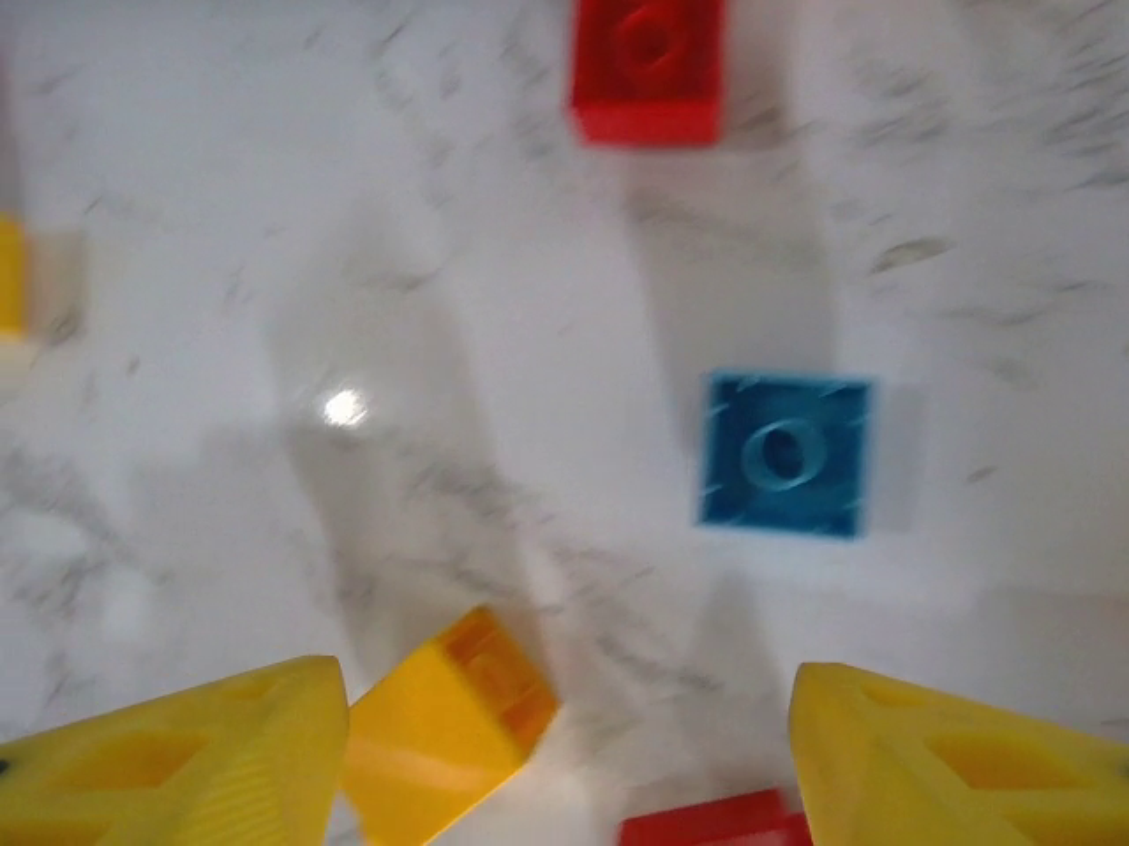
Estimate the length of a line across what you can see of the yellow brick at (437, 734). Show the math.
Physical size ≈ 4.8 cm
Endpoints: (353, 804), (529, 660)
Size in the image = √((529 - 353)² + (804 - 660)²) = 227 px
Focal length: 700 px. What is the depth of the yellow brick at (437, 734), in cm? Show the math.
Depth = focal length · physical size / size in the image = 700 · 4.8 / 227 = 14.8 cm
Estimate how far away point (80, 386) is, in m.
0.197
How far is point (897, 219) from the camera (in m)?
0.151
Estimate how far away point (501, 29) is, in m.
0.171
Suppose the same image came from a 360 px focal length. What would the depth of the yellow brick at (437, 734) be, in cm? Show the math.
Depth = focal length · physical size / size in the image = 360 · 4.8 / 227 = 7.6 cm
